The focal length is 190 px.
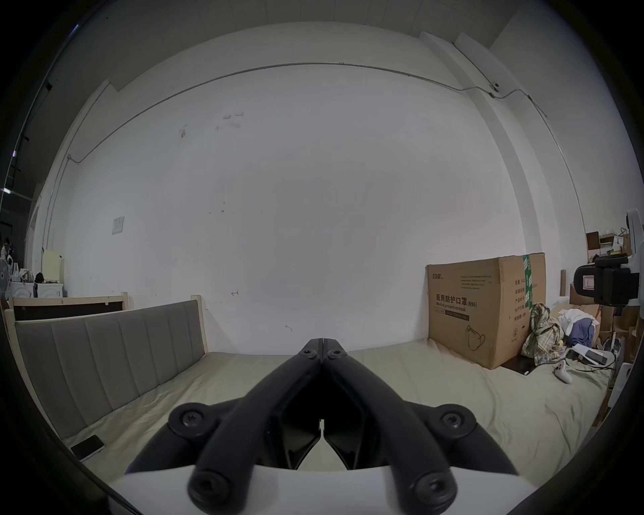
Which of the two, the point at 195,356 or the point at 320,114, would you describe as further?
the point at 320,114

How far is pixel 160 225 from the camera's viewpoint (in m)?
1.14

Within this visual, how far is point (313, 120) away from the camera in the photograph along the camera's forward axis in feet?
4.08

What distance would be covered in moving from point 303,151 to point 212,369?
4.906 feet

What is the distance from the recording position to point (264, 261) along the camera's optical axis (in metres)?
1.14

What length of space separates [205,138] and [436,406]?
2.20m

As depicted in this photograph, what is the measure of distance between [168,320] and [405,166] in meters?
1.80

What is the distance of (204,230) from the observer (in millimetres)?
1142

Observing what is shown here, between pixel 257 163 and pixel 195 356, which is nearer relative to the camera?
pixel 195 356

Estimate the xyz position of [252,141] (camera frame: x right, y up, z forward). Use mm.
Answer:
(-536, 895, 1214)

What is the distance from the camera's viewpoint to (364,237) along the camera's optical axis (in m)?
1.17

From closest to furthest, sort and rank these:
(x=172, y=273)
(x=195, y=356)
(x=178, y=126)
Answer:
(x=195, y=356)
(x=172, y=273)
(x=178, y=126)

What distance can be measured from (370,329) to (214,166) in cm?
161.0

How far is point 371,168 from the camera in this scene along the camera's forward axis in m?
1.22

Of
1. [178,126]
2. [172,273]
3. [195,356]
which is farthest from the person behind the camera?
[178,126]

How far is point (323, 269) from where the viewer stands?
1.14m

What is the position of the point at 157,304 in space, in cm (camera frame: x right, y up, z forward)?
(-128.0, -36.0, 107.6)

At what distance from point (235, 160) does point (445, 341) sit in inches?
73.59

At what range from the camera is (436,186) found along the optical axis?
1.22 meters

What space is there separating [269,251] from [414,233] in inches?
37.78

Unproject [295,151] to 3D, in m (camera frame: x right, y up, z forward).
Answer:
(-0.191, 0.766, 1.212)

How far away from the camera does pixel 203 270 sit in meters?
1.12

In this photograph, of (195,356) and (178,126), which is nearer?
(195,356)
